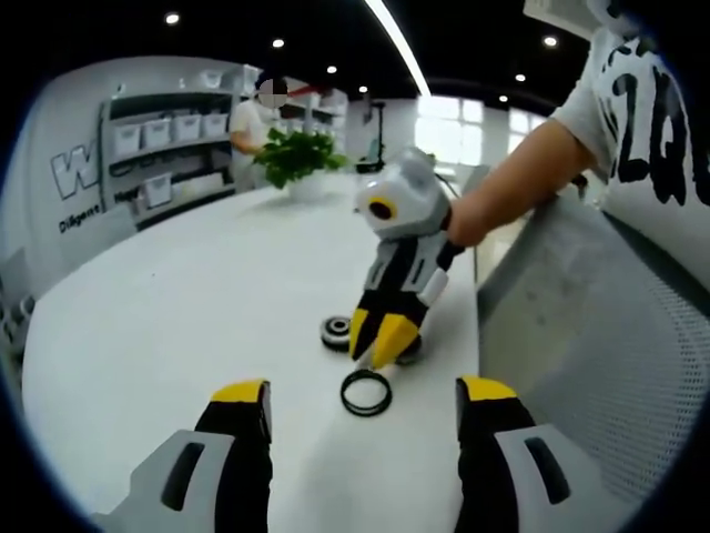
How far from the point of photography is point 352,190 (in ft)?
3.77

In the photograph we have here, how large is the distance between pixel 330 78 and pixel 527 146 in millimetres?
4858

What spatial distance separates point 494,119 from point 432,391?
5.31 metres

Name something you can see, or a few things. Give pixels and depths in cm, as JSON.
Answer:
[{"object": "potted plant", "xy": [293, 157], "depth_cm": 75.0}]

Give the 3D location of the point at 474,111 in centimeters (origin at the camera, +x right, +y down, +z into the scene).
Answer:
(231.0, -329.4, 353.2)

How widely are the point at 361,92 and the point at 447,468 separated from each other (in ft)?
17.55

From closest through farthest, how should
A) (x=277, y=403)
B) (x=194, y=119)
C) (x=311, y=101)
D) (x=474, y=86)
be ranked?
(x=277, y=403)
(x=194, y=119)
(x=311, y=101)
(x=474, y=86)

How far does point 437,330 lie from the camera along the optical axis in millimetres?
267

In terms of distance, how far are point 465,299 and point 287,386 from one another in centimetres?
26.6

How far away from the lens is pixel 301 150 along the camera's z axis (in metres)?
0.74

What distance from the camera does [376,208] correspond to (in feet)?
0.71

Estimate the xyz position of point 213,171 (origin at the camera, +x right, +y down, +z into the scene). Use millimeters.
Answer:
(-1770, -1239, 2253)

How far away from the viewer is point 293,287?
346mm

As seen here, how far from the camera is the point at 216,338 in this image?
0.789 feet

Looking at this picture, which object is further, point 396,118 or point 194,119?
point 396,118

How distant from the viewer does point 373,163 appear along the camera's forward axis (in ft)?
6.77

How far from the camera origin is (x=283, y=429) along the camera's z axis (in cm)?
15.5

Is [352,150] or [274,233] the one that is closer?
[274,233]
